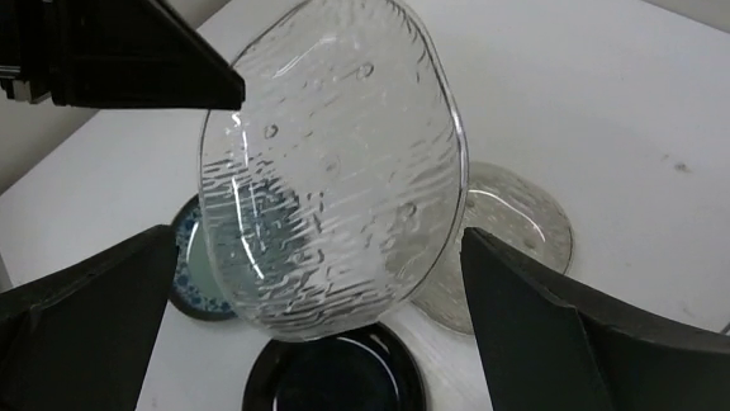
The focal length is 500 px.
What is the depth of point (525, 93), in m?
0.48
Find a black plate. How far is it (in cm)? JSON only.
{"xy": [333, 406], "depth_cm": 39.2}
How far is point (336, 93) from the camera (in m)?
0.21
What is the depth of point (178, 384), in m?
0.45
